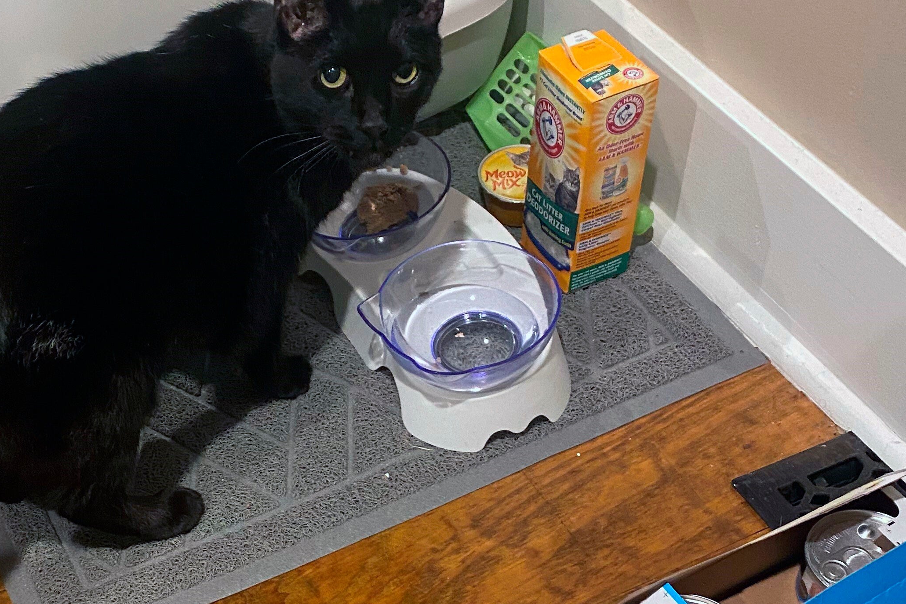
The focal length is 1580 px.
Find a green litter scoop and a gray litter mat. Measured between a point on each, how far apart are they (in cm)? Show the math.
Green litter scoop: at (509, 97), depth ≈ 138.3 cm
Gray litter mat: at (236, 437), depth ≈ 124.0 cm
Difference in the image plane ≈ 38.6 cm
Depth difference = 138.3 − 124.0 = 14.3 cm
Straight-line distance = √(difference in the image plane² + depth difference²) = √(38.6² + 14.3²) = 41.2 cm
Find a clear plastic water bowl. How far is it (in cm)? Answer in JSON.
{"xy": [466, 313], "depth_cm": 126.4}
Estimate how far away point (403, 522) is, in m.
1.175
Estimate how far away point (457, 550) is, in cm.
115.8
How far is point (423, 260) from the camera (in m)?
1.280
